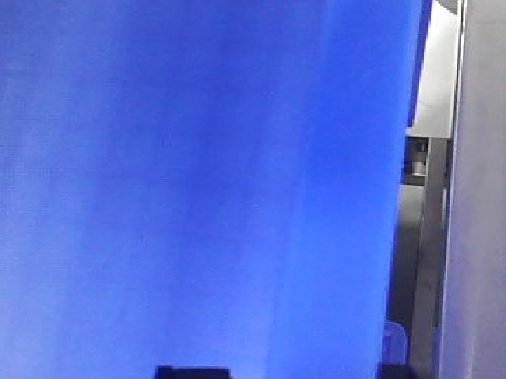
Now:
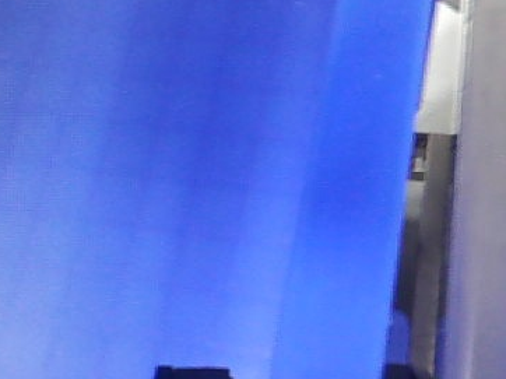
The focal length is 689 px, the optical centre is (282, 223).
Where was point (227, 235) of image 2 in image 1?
[228, 238]
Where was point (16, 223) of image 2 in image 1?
[19, 226]
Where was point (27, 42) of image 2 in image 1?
[30, 46]
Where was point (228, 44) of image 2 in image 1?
[230, 48]
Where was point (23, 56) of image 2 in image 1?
[25, 60]
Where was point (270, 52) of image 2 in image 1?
[271, 56]
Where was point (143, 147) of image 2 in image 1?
[145, 151]
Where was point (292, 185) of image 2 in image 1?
[294, 188]
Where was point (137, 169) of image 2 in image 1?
[140, 173]
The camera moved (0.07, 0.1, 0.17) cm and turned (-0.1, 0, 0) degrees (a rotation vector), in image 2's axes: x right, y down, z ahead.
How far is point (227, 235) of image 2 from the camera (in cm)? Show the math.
In image 1: (228, 238)
Lens distortion: small
Without the rotation = (228, 238) rotated by (0.1, 0, 0) degrees = (228, 237)
Disparity in y = 237 - 235 = 2 px, too small to triangulate
Depth ~ 27.3 cm
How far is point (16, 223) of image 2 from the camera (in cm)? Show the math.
In image 1: (19, 226)
Lens distortion: small
Without the rotation = (19, 226) rotated by (0.1, 0, 0) degrees = (19, 225)
Disparity in x = 19 - 16 = 3 px, too small to triangulate
Depth ~ 26.9 cm
